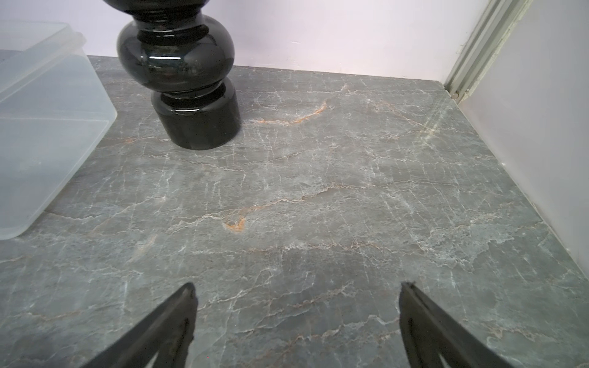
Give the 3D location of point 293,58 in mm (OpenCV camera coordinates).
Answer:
(-4, -202, 367)

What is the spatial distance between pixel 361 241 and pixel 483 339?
9.9 cm

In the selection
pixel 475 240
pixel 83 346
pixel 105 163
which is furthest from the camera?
pixel 105 163

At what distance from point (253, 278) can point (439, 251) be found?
162 millimetres

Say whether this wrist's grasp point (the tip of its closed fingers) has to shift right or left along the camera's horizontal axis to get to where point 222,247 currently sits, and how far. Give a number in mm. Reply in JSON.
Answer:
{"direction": "left", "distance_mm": 62}

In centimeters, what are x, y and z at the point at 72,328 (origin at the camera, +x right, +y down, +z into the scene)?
(-15.1, 9.4, 14.0)

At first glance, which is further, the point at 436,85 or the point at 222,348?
the point at 436,85

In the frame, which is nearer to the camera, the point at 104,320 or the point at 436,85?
the point at 104,320

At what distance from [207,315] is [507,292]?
9.17 inches

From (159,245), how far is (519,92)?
0.48 metres

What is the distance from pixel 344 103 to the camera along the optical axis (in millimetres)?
324

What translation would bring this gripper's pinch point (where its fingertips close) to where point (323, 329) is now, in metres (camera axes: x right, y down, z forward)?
(0.019, 0.047, 0.049)

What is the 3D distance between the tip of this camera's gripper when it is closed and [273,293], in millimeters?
70

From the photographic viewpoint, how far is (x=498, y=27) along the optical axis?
1.056 feet

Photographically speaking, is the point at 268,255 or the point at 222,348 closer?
the point at 222,348

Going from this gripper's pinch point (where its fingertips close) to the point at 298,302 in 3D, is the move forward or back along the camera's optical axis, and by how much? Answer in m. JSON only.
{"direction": "forward", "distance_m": 0.059}

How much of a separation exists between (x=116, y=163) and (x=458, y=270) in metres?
0.35

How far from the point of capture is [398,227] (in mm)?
195

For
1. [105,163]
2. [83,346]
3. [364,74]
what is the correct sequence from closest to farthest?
1. [83,346]
2. [105,163]
3. [364,74]

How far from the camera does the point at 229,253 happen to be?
173 mm

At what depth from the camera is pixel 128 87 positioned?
325mm

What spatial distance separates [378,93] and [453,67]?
14.8cm

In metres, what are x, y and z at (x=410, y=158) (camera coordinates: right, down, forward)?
(0.141, -0.025, 0.253)

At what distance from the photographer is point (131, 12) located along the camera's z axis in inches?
6.33

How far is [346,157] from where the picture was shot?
247 millimetres

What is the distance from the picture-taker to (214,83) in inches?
7.92

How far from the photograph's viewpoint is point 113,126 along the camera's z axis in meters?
0.27
